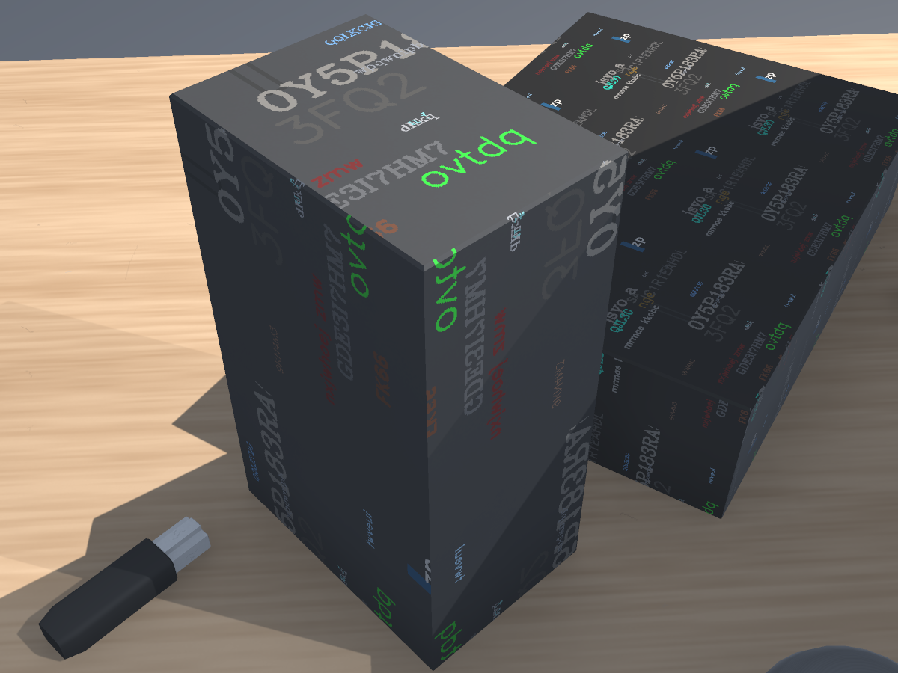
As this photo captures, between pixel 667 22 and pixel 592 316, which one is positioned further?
pixel 667 22

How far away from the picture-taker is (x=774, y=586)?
353 mm

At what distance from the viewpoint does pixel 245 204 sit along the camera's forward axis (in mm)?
271

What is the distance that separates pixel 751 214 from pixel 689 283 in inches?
2.01

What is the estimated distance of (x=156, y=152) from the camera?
0.544m

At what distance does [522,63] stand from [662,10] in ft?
5.879

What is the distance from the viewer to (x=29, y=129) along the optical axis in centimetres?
56.0

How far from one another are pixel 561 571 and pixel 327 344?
5.22 inches

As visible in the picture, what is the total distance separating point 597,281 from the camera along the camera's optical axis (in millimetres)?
277

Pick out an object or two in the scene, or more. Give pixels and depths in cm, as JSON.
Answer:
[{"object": "box", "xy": [406, 315], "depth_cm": 23.6}]

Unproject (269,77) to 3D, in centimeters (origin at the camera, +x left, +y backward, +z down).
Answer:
(4.7, -27.9, -6.8)

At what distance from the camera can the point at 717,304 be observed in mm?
372

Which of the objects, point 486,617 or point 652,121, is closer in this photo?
point 486,617

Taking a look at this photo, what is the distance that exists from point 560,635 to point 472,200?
6.44 inches

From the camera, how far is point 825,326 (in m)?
0.447

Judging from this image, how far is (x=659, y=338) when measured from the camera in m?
0.359

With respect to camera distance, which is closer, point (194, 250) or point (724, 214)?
point (724, 214)

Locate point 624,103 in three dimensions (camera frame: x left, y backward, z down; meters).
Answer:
(-0.077, -0.470, -0.102)
